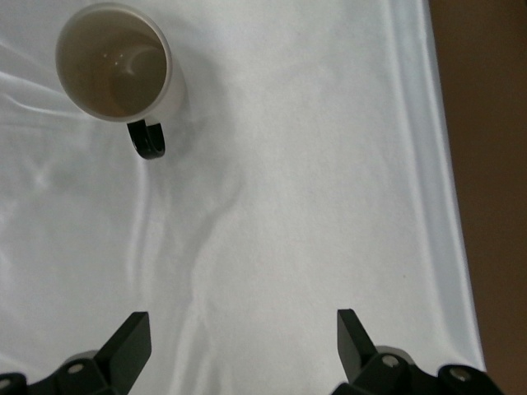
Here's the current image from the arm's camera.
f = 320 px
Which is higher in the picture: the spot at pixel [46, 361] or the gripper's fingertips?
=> the gripper's fingertips
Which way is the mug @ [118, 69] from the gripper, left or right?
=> left
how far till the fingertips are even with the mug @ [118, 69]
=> 19.4 cm
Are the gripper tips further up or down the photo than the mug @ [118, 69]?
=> down
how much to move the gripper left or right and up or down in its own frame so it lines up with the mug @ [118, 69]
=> left 14.3 cm, up 17.6 cm
